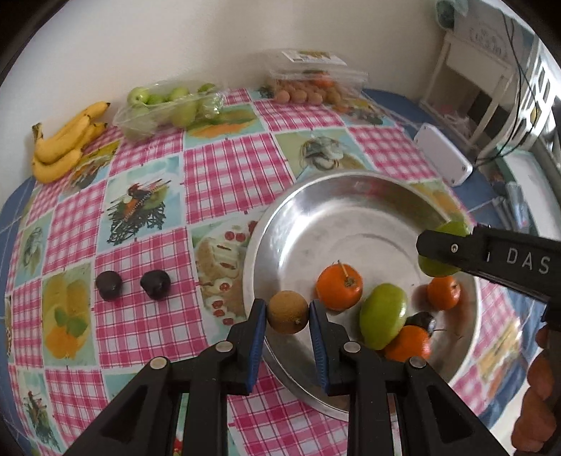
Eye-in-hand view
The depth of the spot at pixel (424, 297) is 17.6 cm.
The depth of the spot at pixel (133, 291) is 16.5 cm.
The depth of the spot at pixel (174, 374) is 5.9 cm.
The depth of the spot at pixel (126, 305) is 15.8 cm.
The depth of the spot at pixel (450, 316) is 15.8 cm.
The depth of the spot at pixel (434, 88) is 41.5 cm.
